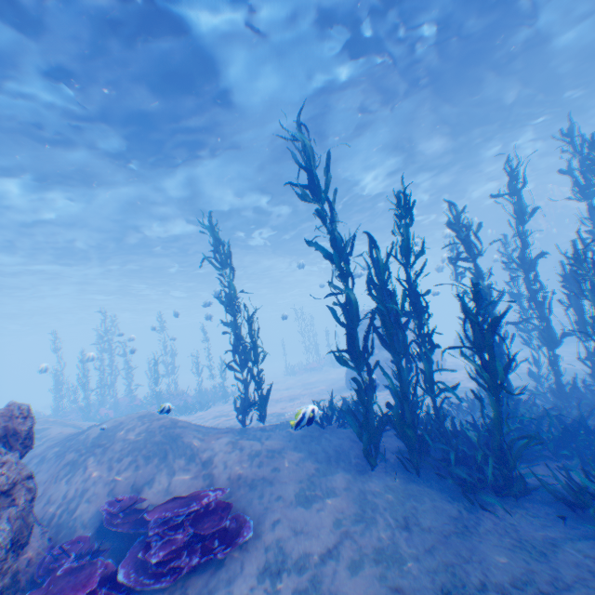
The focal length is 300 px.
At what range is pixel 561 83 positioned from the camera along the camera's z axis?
524 inches

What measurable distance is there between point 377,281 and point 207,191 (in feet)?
47.4

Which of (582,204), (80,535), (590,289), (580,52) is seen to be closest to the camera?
(80,535)

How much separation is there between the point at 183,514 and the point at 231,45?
12.3 m

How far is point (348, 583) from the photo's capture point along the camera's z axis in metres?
3.77

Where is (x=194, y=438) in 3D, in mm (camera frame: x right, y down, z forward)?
(-2483, 3405, 7191)

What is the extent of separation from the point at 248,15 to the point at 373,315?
9.37 metres

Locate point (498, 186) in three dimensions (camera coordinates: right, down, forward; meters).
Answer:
(15.80, -8.72, 23.36)

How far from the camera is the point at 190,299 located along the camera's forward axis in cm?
4834

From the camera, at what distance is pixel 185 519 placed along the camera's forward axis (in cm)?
455

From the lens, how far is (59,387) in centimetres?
2091

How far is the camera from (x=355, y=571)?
12.8 feet

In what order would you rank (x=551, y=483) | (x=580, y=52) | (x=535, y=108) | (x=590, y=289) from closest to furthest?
(x=551, y=483) → (x=590, y=289) → (x=580, y=52) → (x=535, y=108)

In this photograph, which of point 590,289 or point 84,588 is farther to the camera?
point 590,289

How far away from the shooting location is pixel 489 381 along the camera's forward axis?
5039 millimetres

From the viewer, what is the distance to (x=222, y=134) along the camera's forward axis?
43.0 ft

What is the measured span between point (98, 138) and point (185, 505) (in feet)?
45.8

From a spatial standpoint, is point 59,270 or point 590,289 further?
point 59,270

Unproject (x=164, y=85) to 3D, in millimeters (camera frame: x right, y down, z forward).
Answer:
(-4653, -7376, 10375)

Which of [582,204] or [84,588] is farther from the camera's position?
[582,204]

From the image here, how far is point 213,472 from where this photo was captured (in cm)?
622

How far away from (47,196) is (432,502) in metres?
20.5

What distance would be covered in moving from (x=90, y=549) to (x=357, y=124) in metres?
16.3
